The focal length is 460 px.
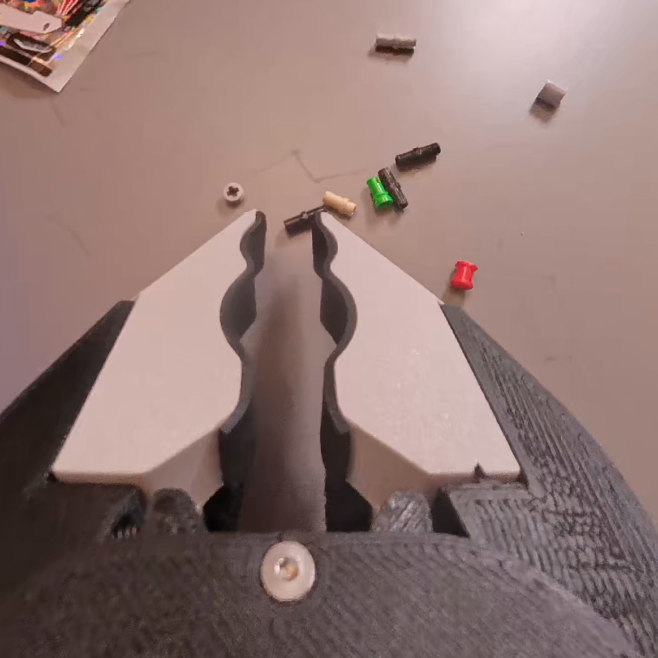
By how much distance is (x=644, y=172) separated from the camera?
0.166 metres

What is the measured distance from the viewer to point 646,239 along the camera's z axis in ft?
0.535

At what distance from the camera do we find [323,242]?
0.119 meters

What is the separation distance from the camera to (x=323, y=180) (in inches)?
6.53

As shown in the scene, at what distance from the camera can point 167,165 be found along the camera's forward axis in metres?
0.167

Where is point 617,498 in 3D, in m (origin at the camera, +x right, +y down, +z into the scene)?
(0.038, 0.021, 0.070)

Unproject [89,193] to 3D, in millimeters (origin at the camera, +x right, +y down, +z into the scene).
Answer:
(-95, -55, 165)

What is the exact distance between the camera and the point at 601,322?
0.526 ft

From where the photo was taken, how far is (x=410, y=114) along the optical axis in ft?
0.553

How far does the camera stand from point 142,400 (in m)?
0.074

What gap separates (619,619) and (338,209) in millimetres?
131

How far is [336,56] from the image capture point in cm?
17.2

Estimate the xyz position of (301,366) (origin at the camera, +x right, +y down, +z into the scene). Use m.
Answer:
(-0.011, 0.011, 0.159)
